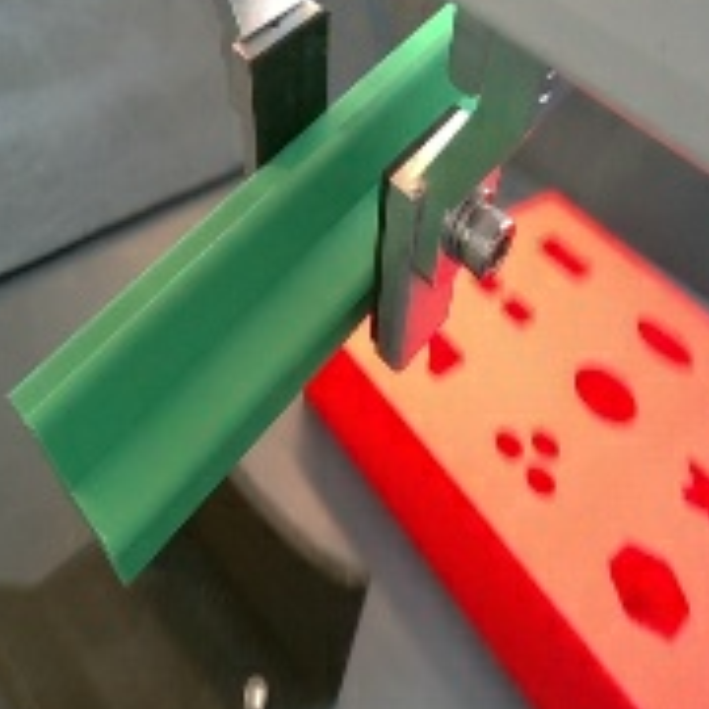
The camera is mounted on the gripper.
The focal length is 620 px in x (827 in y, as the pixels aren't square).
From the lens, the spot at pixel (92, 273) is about 15.7in away.
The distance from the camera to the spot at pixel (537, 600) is 10.5in.
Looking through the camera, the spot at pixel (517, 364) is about 13.7in away.
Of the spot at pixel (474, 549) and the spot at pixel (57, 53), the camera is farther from the spot at pixel (57, 53).
